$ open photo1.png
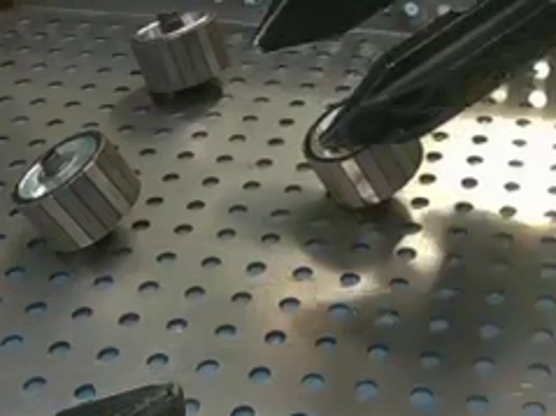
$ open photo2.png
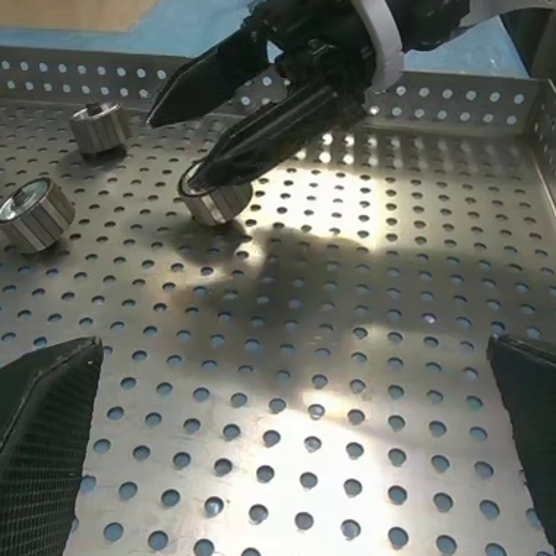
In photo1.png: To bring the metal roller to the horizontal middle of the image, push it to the right.
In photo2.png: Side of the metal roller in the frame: left.
